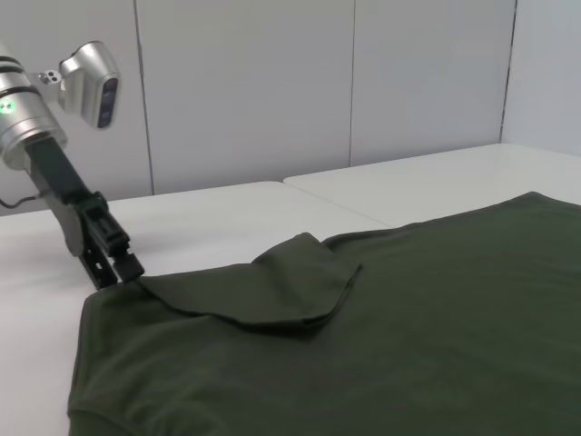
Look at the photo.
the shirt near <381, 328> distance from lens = 44.9 cm
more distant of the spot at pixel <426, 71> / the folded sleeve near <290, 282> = the spot at pixel <426, 71>
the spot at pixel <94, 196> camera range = 52.7 cm
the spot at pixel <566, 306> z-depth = 48.8 cm
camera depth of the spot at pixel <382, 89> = 109.4 cm
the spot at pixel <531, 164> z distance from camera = 105.6 cm
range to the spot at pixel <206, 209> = 80.1 cm
